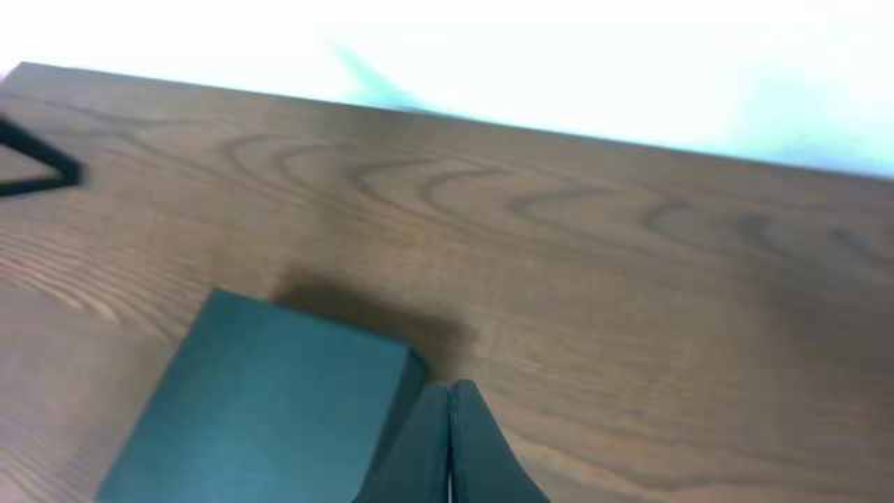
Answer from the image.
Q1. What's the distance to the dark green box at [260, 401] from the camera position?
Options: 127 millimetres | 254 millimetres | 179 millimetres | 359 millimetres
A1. 359 millimetres

